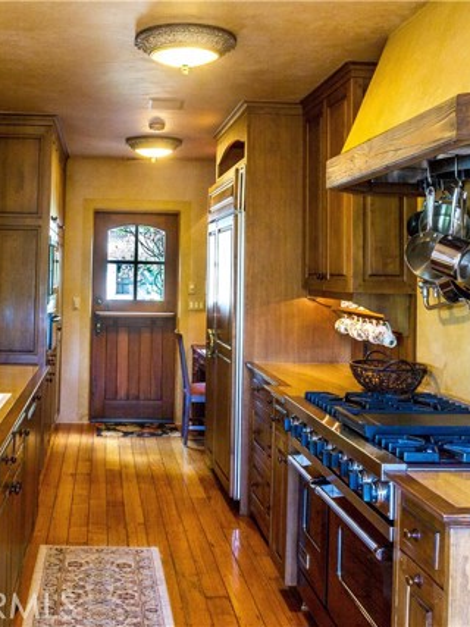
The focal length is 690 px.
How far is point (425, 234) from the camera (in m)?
2.748
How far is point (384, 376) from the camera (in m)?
2.738
